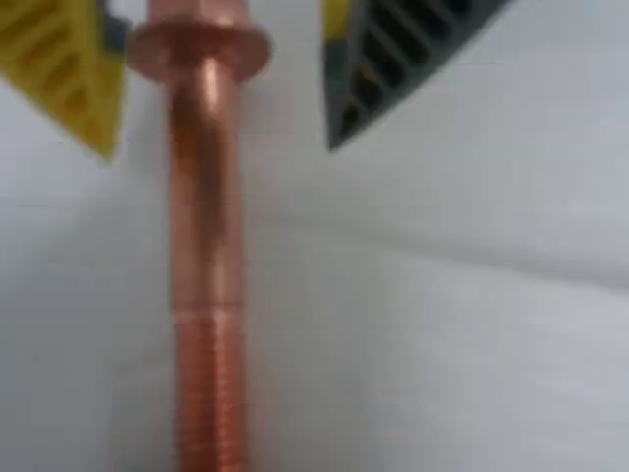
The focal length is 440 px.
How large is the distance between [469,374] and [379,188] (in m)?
0.069

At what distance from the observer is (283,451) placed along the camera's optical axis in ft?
0.497

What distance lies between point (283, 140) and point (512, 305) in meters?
0.094

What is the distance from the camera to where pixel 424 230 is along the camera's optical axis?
0.473 ft

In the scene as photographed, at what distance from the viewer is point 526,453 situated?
15.3cm

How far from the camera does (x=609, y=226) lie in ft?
0.477

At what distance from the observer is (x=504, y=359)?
0.494ft

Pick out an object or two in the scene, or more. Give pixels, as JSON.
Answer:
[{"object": "bolt", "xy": [203, 296]}]

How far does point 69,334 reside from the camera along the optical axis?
147 millimetres

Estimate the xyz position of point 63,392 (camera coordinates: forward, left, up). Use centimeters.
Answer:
(14.9, 8.4, -5.2)

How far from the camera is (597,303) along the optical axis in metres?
0.148

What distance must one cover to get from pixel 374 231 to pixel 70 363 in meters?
0.110

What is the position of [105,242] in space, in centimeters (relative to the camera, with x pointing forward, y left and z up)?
(14.5, 6.8, -0.2)

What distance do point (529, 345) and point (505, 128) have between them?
7.2 centimetres

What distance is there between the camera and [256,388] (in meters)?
0.152
